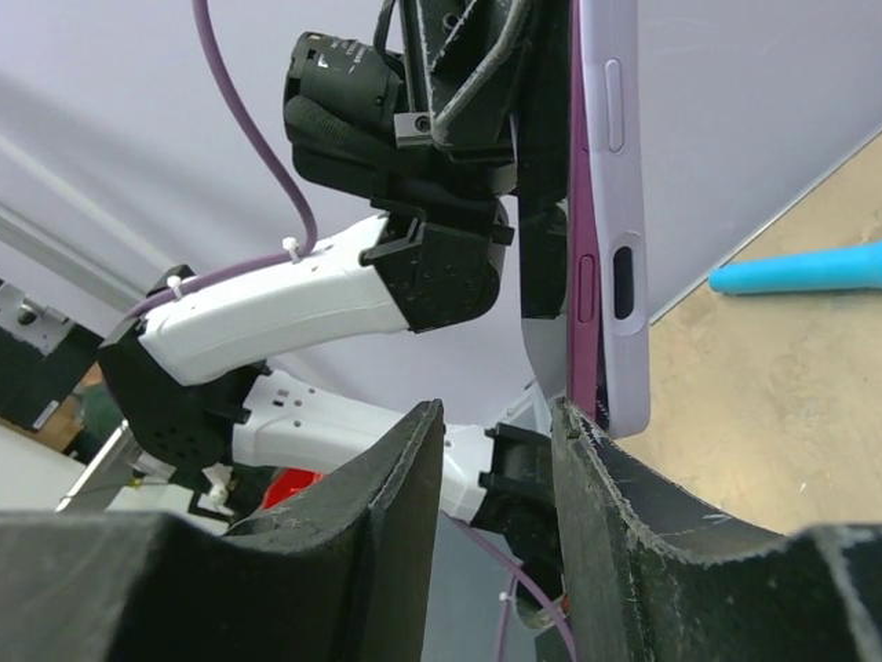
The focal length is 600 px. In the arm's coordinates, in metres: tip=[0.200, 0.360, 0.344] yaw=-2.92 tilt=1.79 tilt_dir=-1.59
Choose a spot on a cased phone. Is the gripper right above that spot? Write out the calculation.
Cased phone: at (609, 207)
Spot straight below the gripper: below the image
Gap right in the image ≈ 0.059 m
Gap up in the image ≈ 0.002 m
Image right, in the arm's axes = (cos(yaw), sin(yaw)) = (cos(-2.92), sin(-2.92)) = (-0.976, -0.220)
Image up, in the arm's axes = (-sin(yaw), cos(yaw)) = (0.220, -0.976)
Move = gap right × image right + gap up × image up = 0.059 × (-0.976, -0.220) + 0.002 × (0.220, -0.976) = (-0.057, -0.015) m
Goal = tip + move = (0.200, 0.360) + (-0.057, -0.015) = (0.143, 0.345) m
Distance to move = √((-0.057)² + (-0.015)²) = 0.059 m
Lined up (within 0.02 m)? 0.059 ≥ 0.02, so no
